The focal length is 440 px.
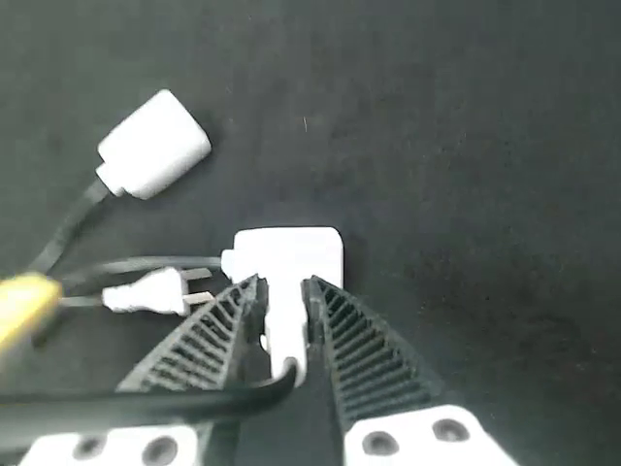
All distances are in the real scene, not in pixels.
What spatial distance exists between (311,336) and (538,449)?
0.137 meters

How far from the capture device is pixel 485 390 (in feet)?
0.646

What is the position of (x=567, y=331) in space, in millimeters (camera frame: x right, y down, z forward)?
(116, 47, 196)

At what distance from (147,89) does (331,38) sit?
10.8 centimetres

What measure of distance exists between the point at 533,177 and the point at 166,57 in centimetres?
20.7

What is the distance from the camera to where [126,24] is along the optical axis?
10.35 inches

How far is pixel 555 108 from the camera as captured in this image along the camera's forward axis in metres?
0.215

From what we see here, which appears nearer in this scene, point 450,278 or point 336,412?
point 336,412

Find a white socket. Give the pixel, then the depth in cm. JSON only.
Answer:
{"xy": [288, 254], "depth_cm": 19.1}

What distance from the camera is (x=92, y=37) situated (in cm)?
26.5

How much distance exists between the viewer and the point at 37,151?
0.255 metres

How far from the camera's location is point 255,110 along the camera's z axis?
0.785 feet

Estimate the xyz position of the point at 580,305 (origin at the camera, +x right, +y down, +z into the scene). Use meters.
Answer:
(0.123, 0.035, 0.197)

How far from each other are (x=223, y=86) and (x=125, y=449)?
20.7cm

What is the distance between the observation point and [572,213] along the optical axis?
0.205m

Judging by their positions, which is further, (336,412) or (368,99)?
(368,99)

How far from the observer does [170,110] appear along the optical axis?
0.226 m

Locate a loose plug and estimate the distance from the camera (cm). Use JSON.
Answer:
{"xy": [154, 291], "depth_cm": 21.5}
